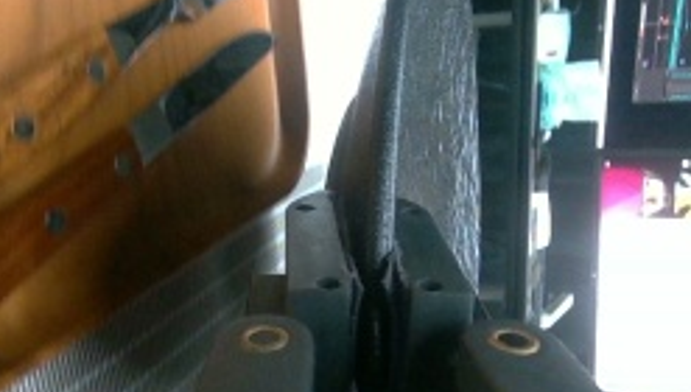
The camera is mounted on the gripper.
1. Find the depth of pixel (163, 32). A rough figure will do.
19 cm
2. Is the fork @ (132, 26) or is pixel (594, 337) the farther one from the camera?
Pixel (594, 337)
3. Order pixel (524, 85) and pixel (90, 9) by distance to the camera: which is closest?
Pixel (90, 9)
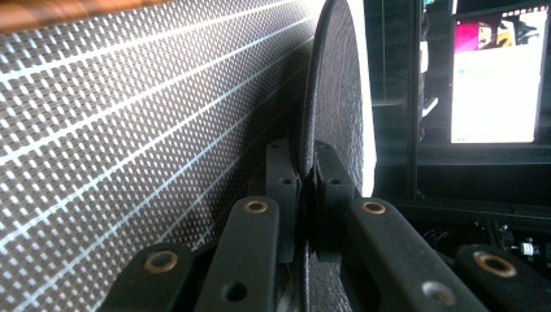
4. Find the depth of pixel (96, 35). A rough figure will do.
6 cm
5. Is the lit screen @ (494, 73) or is pixel (311, 100) the farther one from the camera?
The lit screen @ (494, 73)
6. Order pixel (445, 212) and pixel (360, 250) by distance to the camera: which is closest?
Pixel (360, 250)
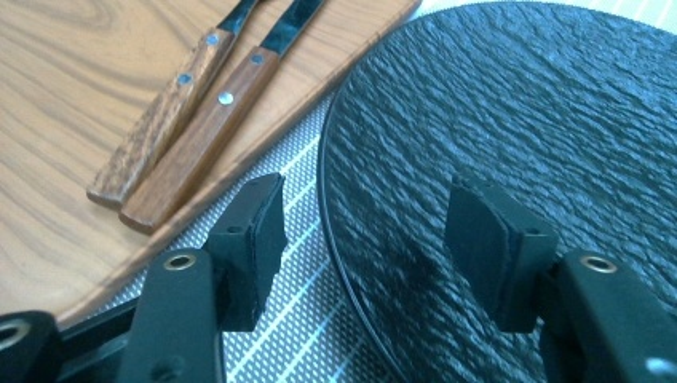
7. Find the depth of the dark slate plate @ (518, 120). A rough figure will do.
15 cm
8. Order the knife @ (208, 120) and pixel (530, 305) by distance to the camera: which is closest?
Pixel (530, 305)
